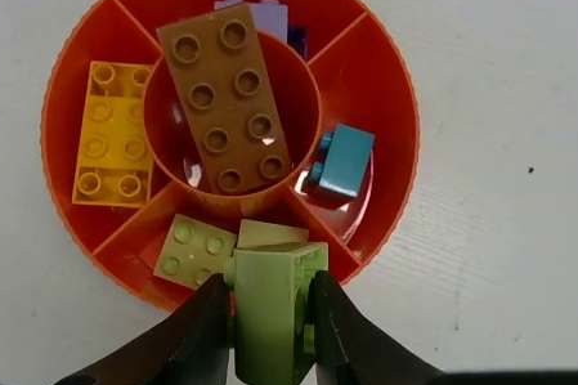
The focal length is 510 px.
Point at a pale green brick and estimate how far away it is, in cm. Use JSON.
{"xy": [278, 323], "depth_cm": 13.2}
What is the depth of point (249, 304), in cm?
13.3
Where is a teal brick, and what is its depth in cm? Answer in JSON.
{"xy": [340, 161], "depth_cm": 23.5}
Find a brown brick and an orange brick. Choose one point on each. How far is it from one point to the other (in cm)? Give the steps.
Brown brick: pixel (225, 99), depth ≈ 17.4 cm
Orange brick: pixel (113, 131), depth ≈ 21.1 cm
Offset in the image plane ≈ 5.2 cm
Depth offset = 21.1 - 17.4 = 3.7 cm
Straight-line distance = sqrt(offset in the image plane^2 + depth offset^2) = sqrt(5.2^2 + 3.7^2) = 6.4 cm
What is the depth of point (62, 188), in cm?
19.8
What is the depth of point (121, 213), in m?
0.217
